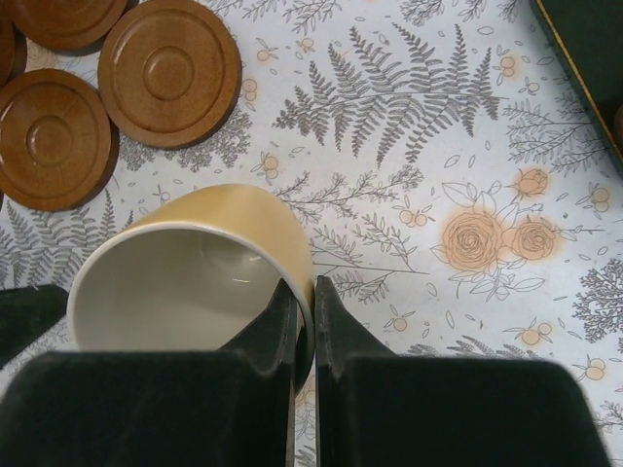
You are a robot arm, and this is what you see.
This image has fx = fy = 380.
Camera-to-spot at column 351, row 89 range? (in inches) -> 10.7
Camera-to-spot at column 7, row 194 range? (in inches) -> 11.7
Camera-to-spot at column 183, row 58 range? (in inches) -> 11.0
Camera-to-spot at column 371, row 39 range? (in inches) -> 10.6
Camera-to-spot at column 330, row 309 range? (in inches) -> 4.2
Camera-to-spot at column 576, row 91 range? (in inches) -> 9.7
